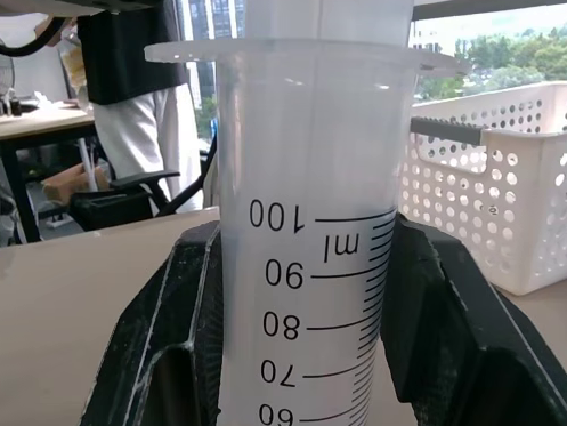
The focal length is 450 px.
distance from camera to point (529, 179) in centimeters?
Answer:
30.9 cm
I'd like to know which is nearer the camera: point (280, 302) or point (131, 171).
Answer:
Point (280, 302)
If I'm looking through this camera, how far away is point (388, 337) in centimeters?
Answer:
9.0 cm
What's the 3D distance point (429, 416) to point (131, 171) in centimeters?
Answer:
108.4 cm
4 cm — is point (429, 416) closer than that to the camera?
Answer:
No
